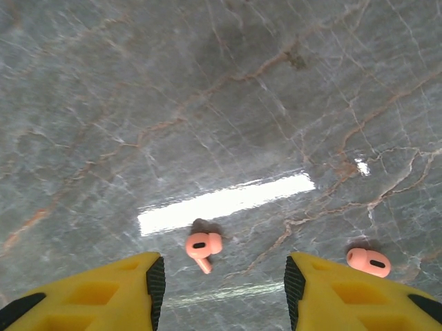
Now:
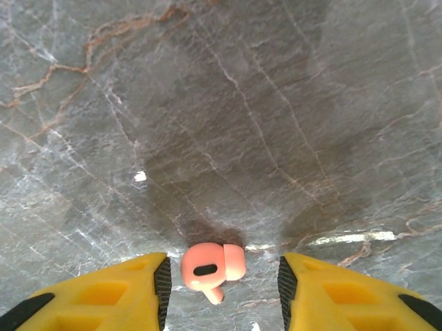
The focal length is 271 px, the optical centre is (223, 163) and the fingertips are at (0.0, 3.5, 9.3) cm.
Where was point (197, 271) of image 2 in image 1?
[195, 246]
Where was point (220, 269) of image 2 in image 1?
[208, 246]
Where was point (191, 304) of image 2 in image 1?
[194, 280]
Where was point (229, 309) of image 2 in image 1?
[217, 281]
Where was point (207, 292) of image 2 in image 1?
[200, 261]
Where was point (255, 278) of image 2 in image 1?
[230, 256]
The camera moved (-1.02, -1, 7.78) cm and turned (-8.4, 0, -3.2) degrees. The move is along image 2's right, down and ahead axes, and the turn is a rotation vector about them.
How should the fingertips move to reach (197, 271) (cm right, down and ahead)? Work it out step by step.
Match in image 1: (195, 246)
Lens distortion: small
Without the rotation = (195, 246) rotated by (8.4, 0, 3.2) degrees = (193, 203)
Shift in y = 203 − 271 = -68 px
Pixels from centre = 203 − 163 = 40 px
Depth = (focal length × move down − pixels from centre × move ahead) / shift = (271 × (-1) − 40 × 7.78) / (-68) = (-271 − 311.2) / (-68) = -582.2 / (-68) = 8.6 cm
Right of the camera = (x − centre x) × depth / focal length = (197 − 223) × 8.6 / 271 = -0.8 cm
Down from the camera = (y − centre y) × depth / focal length = (271 − 163) × 8.6 / 271 = 3.4 cm
Offset = (right, down, depth) − fingertips = (-0.8, 3.4, 8.6) − (0.0, 3.5, 9.3) = (-0.8, -0.1, -0.7) cm
Between the fingers? yes
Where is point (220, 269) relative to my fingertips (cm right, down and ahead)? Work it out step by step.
Match in image 1: (208, 246)
Lens distortion: small
Without the rotation = (208, 246) rotated by (8.4, 0, 3.2) degrees = (205, 203)
Shift in y = 203 − 269 = -66 px
Pixels from centre = 203 − 163 = 40 px
Depth = (focal length × move down − pixels from centre × move ahead) / shift = (271 × (-1) − 40 × 7.78) / (-66) = (-271 − 311.2) / (-66) = -582.2 / (-66) = 8.8 cm
Right of the camera = (x − centre x) × depth / focal length = (220 − 223) × 8.8 / 271 = -0.1 cm
Down from the camera = (y − centre y) × depth / focal length = (269 − 163) × 8.8 / 271 = 3.4 cm
Offset = (right, down, depth) − fingertips = (-0.1, 3.4, 8.8) − (0.0, 3.5, 9.3) = (-0.1, -0.1, -0.5) cm
Between the fingers? yes
